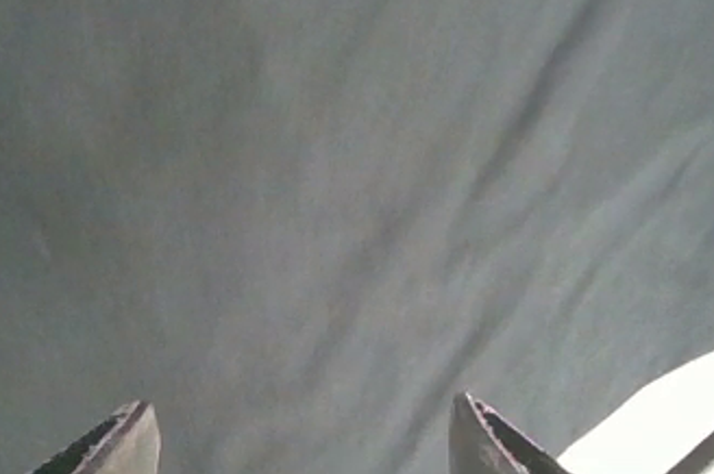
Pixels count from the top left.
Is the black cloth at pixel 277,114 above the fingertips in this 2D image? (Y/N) Y
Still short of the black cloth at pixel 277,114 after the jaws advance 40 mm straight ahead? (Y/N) Y
